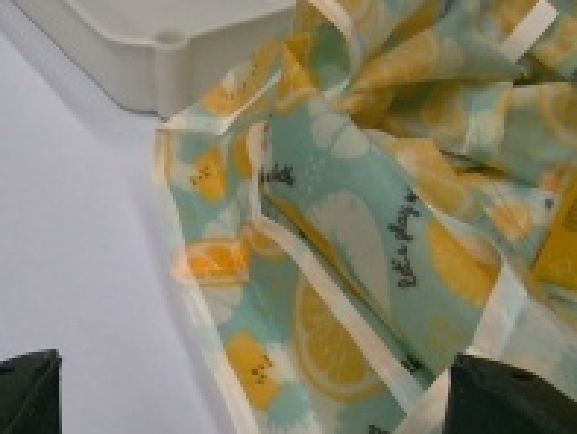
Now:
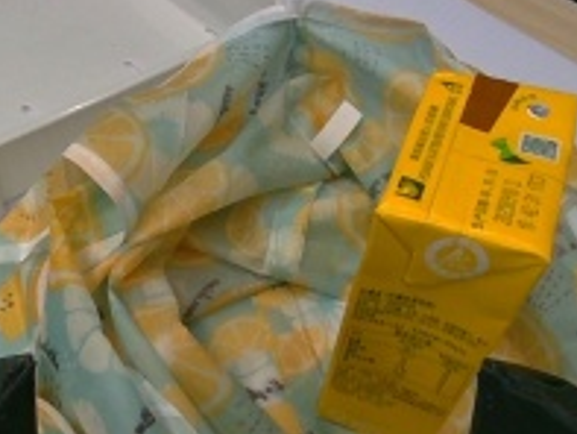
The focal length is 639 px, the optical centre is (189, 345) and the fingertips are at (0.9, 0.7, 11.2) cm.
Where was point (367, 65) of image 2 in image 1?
out of view
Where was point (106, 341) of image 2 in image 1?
[362, 134]
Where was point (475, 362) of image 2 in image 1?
out of view
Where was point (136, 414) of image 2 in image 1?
[403, 187]
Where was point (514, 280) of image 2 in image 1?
out of view
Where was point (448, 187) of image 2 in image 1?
out of view
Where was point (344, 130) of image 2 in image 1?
[538, 28]
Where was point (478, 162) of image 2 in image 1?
out of view
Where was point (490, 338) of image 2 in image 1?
out of view
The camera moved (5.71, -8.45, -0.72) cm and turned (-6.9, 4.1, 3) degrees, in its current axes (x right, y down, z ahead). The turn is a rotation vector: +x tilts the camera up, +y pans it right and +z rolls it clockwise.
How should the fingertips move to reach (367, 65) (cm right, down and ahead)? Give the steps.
Match in image 1: out of view, so can't triangulate
Estimated depth: about 25.6 cm
Right of the camera = (x - centre x) * depth / focal length = (367 - 189) * 25.6 / 639 = 7.1 cm
Down from the camera = (y - centre y) * depth / focal length = (65 - 345) * 25.6 / 639 = -11.2 cm
From the fingertips = (right, down, depth) - fingertips = (7.1, -11.2, 25.6) - (0.9, 0.7, 11.2) = (6.2, -11.9, 14.4) cm
Between the fingers? no
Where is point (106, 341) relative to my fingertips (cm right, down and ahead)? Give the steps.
Match in image 1: (362, 134)
Lens distortion: small
With the camera's turn undone = (362, 134) rotated by (6.9, -4.1, -3) degrees = (307, 41)
Parallax in y = 41 - 341 = -300 px
Pixels from centre = 41 - 345 = -304 px
Depth = (focal length * move down - pixels from centre * move ahead) / parallax = (639 * (-8.45) - (-304) * (-0.72)) / (-300) = (-5399.55 - 218.88) / (-300) = -5618.43 / (-300) = 18.7 cm
Right of the camera = (x - centre x) * depth / focal length = (106 - 189) * 18.7 / 639 = -2.4 cm
Down from the camera = (y - centre y) * depth / focal length = (341 - 345) * 18.7 / 639 = -0.1 cm
From the fingertips = (right, down, depth) - fingertips = (-2.4, -0.1, 18.7) - (0.9, 0.7, 11.2) = (-3.3, -0.8, 7.5) cm
Between the fingers? no
